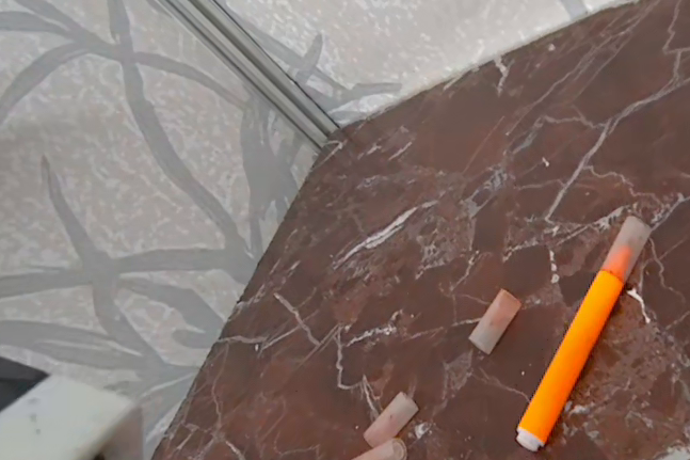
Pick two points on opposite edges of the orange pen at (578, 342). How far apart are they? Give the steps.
Physical span: about 13.5 cm
Edge pixels: (526, 447), (640, 219)
Span in pixels = sqrt((640 - 526)^2 + (447 - 219)^2) = 255 px
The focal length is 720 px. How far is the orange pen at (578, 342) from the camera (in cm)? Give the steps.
Distance from the camera = focal length * physical span / span in pixels = 720 * 13.5 / 255 = 38.1 cm
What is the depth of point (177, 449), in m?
0.666
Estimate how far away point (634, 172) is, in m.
0.448
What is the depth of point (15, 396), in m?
0.143
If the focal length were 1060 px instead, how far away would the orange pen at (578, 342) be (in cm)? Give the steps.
Distance from the camera = focal length * physical span / span in pixels = 1060 * 13.5 / 255 = 56.1 cm
